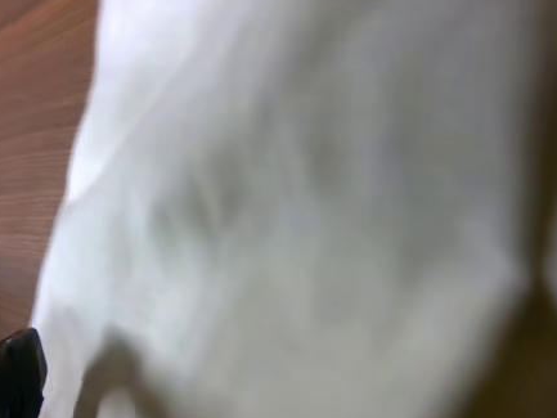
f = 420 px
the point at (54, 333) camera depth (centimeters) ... 20.6
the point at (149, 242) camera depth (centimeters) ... 17.3
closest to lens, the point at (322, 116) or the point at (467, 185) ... point at (467, 185)
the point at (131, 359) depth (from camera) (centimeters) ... 17.1
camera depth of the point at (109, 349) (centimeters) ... 18.0
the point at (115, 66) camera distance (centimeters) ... 20.7
